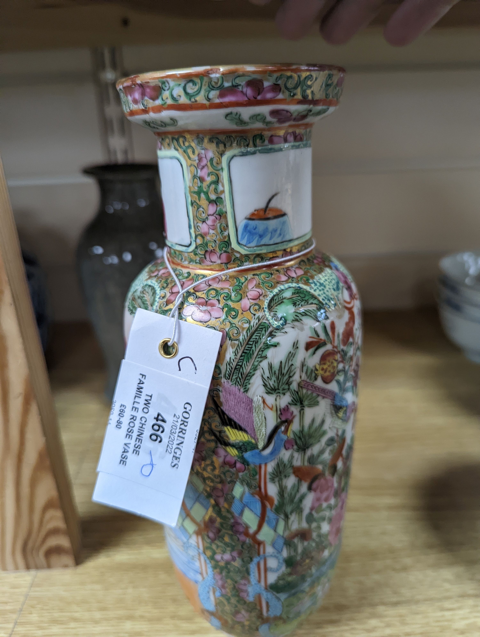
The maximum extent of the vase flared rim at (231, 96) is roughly 9.7 centimetres.
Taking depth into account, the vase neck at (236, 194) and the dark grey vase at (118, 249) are 22.2 centimetres apart.
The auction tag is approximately 4.4 centimetres in width.
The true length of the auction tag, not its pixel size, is 9.8 centimetres.
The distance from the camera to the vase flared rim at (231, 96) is 27.7 centimetres.
